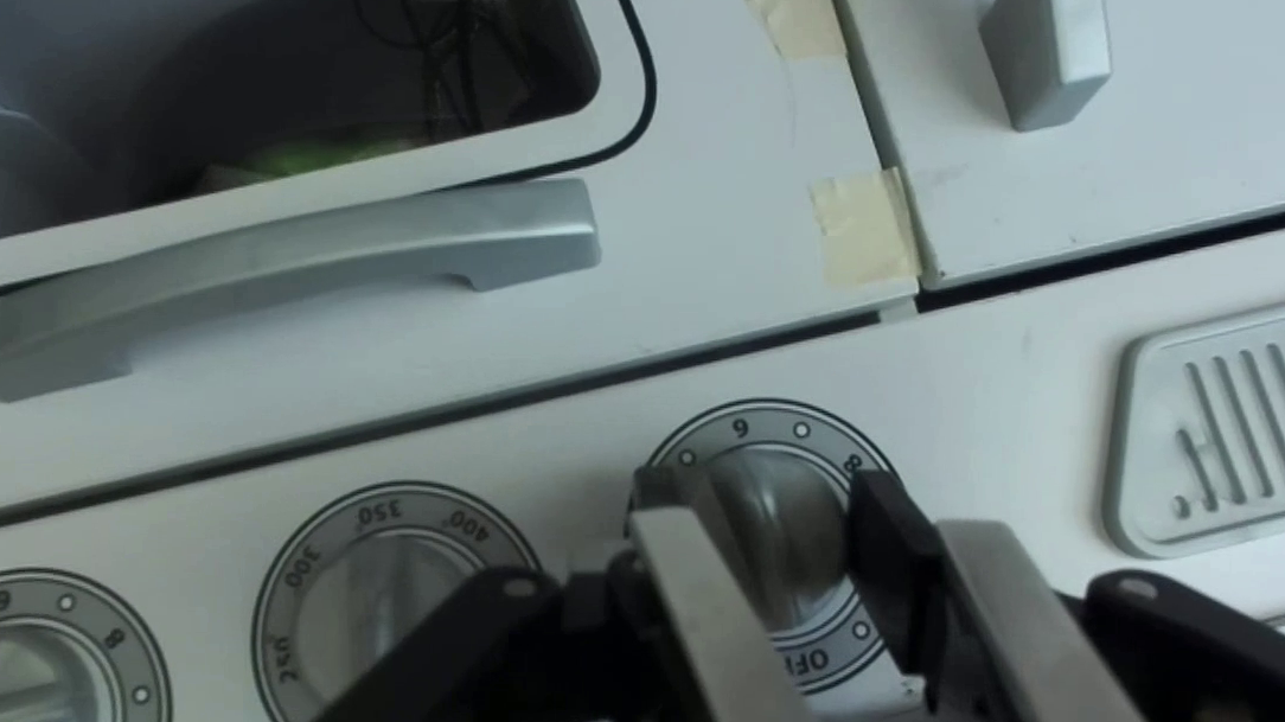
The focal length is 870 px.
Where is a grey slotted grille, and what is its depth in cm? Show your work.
Position in the image: (1257, 422)
Edge pixels: (1215, 323), (1262, 521)
Apparent size = √((1262 - 1215)² + (521 - 323)²) = 204 px
True size ≈ 4.0 cm
Distance = focal length · true size / apparent size = 870 · 4.0 / 204 = 17.1 cm
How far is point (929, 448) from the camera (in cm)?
17.5
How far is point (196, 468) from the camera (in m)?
0.175
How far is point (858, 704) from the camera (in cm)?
16.6
